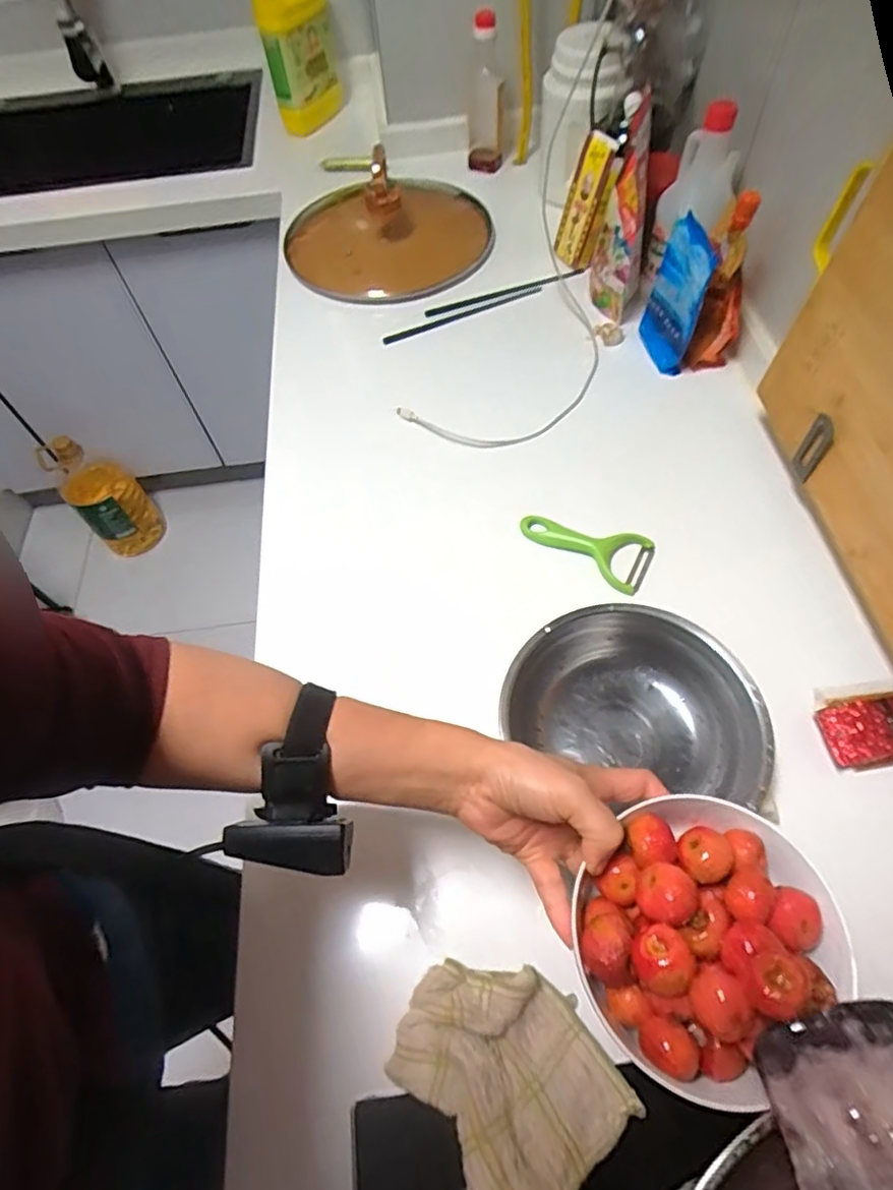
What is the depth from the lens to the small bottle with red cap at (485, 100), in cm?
92.9
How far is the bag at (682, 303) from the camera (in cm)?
69.4
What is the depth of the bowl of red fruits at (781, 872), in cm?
30.5
